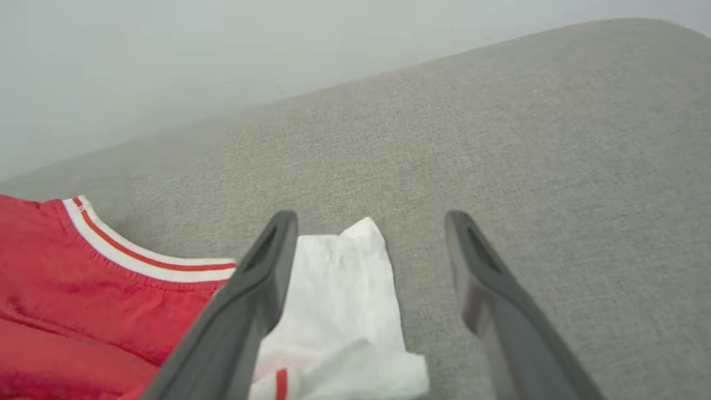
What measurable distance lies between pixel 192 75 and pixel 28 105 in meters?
0.279

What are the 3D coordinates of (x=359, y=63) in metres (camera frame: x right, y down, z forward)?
(0.006, -0.207, 0.565)

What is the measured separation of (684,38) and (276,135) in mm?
389

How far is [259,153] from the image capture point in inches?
12.92

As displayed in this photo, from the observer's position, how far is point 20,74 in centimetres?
55.5

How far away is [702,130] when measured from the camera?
0.224 meters

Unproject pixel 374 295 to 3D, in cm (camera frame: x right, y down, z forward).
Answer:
(1.0, 5.0, 19.4)

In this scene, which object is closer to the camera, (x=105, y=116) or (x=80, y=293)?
(x=80, y=293)

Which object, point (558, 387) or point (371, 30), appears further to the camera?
point (371, 30)

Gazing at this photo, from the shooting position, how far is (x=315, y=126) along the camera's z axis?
0.339 metres

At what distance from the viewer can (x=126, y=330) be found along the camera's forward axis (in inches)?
8.36

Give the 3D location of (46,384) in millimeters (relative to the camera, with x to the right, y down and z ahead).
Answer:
(-156, 93, 185)

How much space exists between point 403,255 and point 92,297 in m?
0.192

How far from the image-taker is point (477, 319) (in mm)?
85

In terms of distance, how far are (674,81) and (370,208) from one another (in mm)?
252

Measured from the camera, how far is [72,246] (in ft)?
0.808

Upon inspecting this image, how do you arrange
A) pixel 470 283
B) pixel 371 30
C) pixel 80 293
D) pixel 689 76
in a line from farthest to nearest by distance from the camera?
pixel 371 30, pixel 689 76, pixel 80 293, pixel 470 283

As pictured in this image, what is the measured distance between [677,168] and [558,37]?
0.728 feet

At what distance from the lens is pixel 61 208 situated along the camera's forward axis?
0.863 feet

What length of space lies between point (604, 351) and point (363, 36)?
0.501 m

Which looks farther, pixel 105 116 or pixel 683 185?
pixel 105 116

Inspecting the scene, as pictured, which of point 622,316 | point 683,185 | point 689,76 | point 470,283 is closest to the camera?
point 470,283

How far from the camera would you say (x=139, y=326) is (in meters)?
0.212
